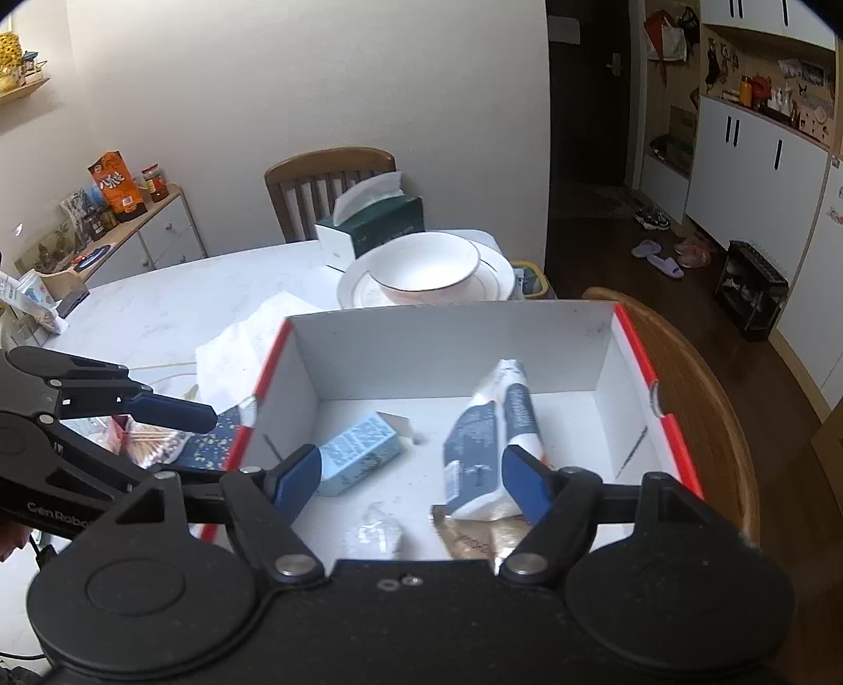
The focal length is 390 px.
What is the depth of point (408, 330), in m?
0.323
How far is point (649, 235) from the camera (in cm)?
206.4
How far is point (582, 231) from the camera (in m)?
2.142
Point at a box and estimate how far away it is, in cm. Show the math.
Location: (393, 217)
Edges: (322, 248), (423, 216)
Size in the image = sqrt((423 - 322)**2 + (248 - 216)**2) = 106 px
Physical size ~ 16.3 cm
Distance from the camera = focal length * physical size / size in the image = 390 * 16.3 / 106 = 60.0 cm
